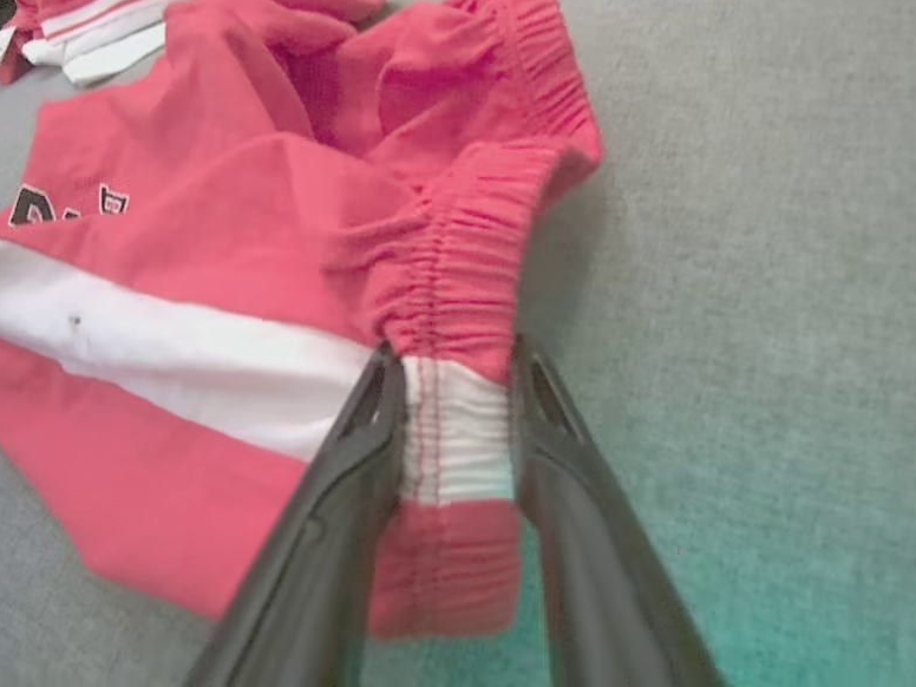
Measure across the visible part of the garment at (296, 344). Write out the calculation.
Real span ~ 17.1 cm
Opposite edges: (56, 515), (597, 131)
Span in the image = sqrt((597 - 56)**2 + (515 - 131)**2) = 663 px
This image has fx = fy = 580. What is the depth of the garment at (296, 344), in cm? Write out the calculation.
Distance from the camera = focal length * real span / span in the image = 580 * 17.1 / 663 = 15.0 cm
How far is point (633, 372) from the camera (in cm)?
13.2
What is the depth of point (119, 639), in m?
0.137
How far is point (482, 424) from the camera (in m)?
0.092
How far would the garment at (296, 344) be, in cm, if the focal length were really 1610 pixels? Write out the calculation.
Distance from the camera = focal length * real span / span in the image = 1610 * 17.1 / 663 = 41.5 cm
